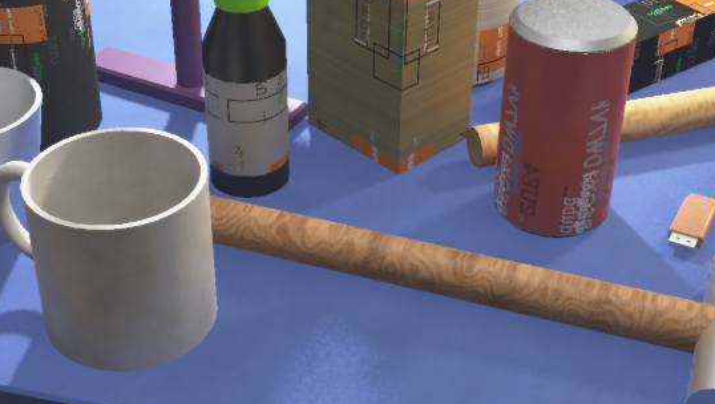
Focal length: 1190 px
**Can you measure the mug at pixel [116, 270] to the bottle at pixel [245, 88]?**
0.15 metres.

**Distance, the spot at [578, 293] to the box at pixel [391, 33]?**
0.18 metres.

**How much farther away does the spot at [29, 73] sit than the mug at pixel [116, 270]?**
0.16 metres.

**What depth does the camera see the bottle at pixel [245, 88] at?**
0.65 metres.

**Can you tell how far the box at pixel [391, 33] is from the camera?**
0.67 metres.

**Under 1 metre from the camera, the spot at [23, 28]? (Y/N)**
Y.

